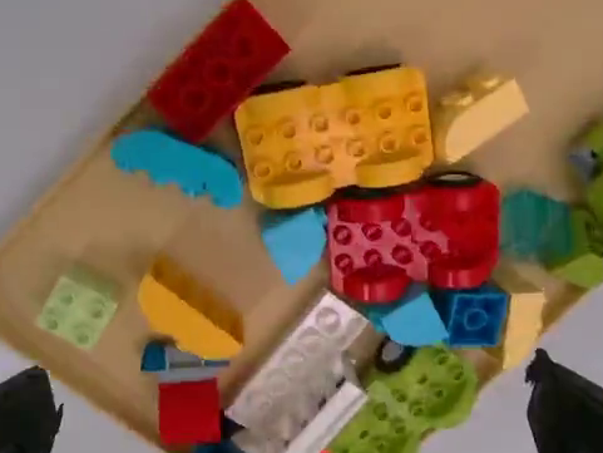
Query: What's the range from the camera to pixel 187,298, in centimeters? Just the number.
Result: 24.9
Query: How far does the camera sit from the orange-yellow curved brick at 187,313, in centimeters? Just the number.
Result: 24.7
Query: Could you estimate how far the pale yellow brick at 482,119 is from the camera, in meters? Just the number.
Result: 0.242
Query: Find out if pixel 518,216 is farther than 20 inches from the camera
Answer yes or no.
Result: no
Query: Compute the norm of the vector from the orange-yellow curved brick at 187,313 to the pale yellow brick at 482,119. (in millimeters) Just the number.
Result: 175
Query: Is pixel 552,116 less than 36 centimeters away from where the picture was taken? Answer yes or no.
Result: yes
